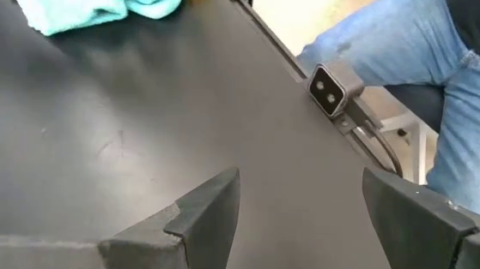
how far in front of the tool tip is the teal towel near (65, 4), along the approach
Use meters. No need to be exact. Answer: about 0.23m
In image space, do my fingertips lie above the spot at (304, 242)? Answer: yes
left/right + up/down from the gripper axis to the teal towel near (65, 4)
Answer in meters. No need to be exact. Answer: left 0.24m / up 0.09m
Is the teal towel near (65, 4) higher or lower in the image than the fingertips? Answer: higher
